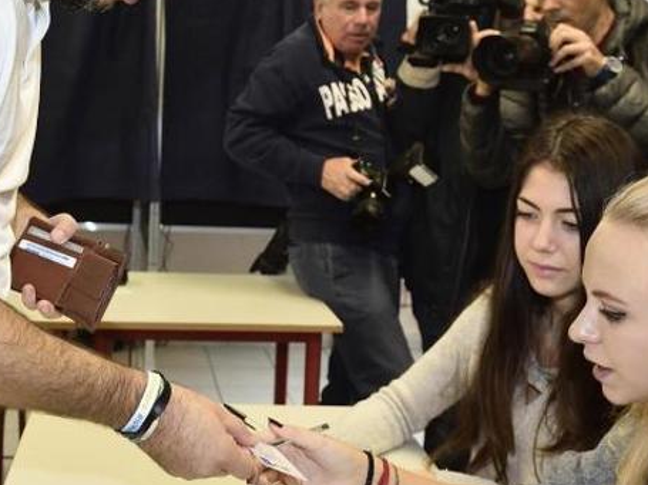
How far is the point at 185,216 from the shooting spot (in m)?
6.31

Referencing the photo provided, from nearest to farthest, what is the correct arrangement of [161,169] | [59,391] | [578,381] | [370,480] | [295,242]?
[59,391] < [370,480] < [578,381] < [295,242] < [161,169]

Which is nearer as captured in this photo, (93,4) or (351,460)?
(93,4)

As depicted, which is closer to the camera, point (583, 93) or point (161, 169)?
point (583, 93)

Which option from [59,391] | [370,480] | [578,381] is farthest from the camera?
[578,381]

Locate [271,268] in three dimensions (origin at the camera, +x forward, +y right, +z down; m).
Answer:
(5.06, -0.22, 0.11)

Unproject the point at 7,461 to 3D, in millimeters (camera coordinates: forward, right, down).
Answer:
(4531, -1185, 824)

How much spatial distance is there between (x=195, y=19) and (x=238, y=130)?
218 cm

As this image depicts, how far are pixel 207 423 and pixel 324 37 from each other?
8.82 feet

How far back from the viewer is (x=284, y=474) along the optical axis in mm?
1831

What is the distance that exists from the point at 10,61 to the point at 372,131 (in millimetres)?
2891

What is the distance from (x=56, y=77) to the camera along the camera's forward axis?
5.91 meters

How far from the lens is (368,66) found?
13.6 feet

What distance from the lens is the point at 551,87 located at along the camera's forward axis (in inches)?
133

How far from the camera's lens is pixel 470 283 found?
364 centimetres

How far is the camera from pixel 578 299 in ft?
7.54

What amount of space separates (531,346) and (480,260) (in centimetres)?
134

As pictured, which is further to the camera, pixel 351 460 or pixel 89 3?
pixel 351 460

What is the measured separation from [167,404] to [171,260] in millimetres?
5207

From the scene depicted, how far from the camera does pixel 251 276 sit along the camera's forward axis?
173 inches

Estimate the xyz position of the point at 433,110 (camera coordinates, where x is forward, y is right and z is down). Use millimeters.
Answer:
(4000, 354, -430)

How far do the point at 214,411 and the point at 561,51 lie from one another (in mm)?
1987

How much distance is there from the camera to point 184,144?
20.0 feet
